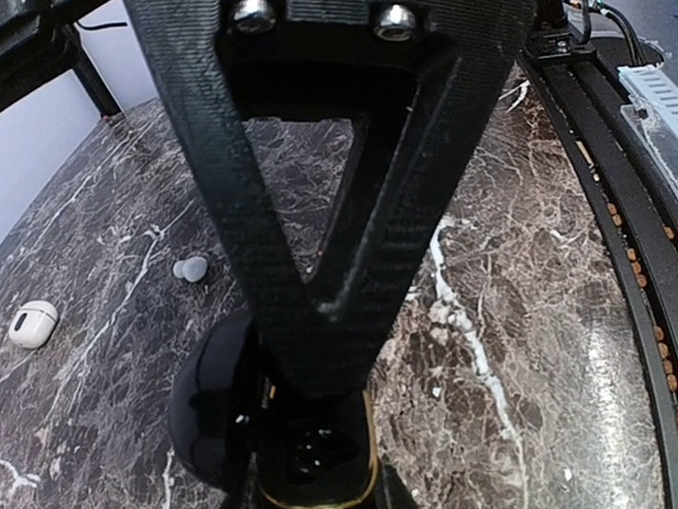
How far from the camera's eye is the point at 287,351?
0.074 m

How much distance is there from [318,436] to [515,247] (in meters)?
0.187

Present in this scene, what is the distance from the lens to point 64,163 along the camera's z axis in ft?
2.124

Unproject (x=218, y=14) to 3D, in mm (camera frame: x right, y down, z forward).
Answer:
(-16, -32, 52)

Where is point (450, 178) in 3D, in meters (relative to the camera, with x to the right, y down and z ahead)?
(0.018, -0.012, 0.068)

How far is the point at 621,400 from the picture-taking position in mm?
157

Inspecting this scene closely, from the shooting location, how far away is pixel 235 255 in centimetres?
6.7

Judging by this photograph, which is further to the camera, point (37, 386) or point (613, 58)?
point (613, 58)

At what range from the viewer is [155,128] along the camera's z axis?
567 mm

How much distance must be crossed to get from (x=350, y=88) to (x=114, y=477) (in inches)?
9.44

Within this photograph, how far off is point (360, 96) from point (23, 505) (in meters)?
0.311

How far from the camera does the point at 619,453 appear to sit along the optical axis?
14.2cm

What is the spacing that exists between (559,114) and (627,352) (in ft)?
0.680

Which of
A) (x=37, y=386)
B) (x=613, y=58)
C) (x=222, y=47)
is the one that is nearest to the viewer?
(x=222, y=47)

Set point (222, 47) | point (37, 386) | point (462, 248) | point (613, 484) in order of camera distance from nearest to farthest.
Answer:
point (222, 47)
point (613, 484)
point (462, 248)
point (37, 386)

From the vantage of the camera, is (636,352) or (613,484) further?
(636,352)

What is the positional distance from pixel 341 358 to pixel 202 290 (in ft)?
0.771

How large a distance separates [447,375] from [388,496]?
0.127m

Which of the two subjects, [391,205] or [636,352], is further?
[636,352]

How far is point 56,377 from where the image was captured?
0.277 metres

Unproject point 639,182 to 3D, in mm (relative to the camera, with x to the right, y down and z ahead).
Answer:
(192, -45, 233)

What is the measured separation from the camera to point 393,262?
0.239ft

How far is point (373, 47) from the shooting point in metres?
0.062
